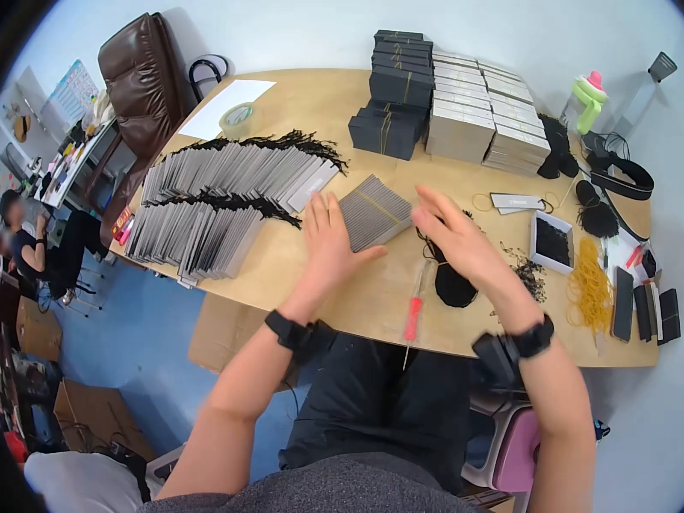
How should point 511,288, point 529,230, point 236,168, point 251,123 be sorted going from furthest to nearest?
point 251,123 → point 236,168 → point 529,230 → point 511,288

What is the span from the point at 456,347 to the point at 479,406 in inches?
15.18

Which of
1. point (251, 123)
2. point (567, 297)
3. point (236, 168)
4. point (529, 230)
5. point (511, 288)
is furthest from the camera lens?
point (251, 123)

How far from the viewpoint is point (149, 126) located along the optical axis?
773mm

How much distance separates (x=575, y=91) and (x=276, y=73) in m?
0.935

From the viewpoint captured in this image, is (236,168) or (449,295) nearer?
(449,295)

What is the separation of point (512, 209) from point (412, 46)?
0.463 m

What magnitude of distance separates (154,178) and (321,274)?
0.567 m

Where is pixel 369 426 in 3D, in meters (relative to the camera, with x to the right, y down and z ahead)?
(0.047, 0.327, 0.427)

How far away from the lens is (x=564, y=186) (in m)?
0.444

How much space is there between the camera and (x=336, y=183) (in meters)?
0.501

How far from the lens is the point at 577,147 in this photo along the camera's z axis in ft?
1.595

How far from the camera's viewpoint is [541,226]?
40.3 centimetres

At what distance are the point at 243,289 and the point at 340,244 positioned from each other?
192 millimetres

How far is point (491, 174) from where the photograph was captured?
18.85 inches

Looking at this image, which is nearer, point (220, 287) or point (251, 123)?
point (220, 287)

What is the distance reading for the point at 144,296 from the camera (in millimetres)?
1151

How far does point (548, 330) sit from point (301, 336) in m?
0.301

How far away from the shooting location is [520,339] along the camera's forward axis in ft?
0.739

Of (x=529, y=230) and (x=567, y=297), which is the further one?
(x=529, y=230)

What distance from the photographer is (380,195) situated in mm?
432

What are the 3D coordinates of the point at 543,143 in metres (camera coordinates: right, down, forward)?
(0.402, -0.236, 0.381)

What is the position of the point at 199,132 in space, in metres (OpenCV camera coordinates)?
(-0.428, -0.365, 0.631)
